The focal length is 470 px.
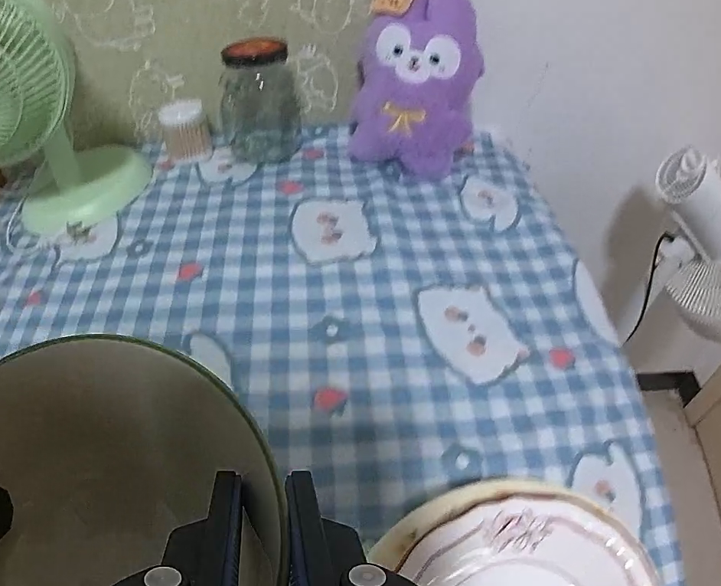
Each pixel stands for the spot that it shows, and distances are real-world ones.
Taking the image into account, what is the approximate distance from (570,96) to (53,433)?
2.294ft

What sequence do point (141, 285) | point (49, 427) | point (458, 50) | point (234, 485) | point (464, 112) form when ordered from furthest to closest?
point (464, 112) > point (458, 50) > point (141, 285) > point (49, 427) > point (234, 485)

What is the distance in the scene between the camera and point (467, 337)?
36.9 centimetres

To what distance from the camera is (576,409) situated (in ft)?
1.070

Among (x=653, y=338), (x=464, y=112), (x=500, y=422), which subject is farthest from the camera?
(x=653, y=338)

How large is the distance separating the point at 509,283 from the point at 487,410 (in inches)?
5.45

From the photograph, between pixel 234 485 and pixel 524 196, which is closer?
pixel 234 485

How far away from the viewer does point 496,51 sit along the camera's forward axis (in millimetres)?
540

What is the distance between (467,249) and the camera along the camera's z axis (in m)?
0.444

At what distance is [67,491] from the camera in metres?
0.132

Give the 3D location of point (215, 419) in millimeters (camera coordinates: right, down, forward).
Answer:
(-39, 34, 121)

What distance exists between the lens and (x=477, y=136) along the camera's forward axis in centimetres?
60.2

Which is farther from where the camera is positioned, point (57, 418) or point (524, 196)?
point (524, 196)

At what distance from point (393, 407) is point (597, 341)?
7.72 inches

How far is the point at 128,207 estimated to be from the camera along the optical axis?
0.473 metres

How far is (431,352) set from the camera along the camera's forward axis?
0.356 meters

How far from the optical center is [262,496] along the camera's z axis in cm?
10.4

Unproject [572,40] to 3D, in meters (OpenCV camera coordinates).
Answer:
(0.300, -0.343, 0.527)

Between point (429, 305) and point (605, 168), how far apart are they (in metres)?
0.498

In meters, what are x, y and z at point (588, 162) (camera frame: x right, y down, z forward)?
(0.366, -0.213, 0.668)

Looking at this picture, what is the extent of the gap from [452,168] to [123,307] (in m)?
0.386

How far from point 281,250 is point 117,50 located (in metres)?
0.346

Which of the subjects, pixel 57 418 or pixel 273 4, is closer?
pixel 57 418
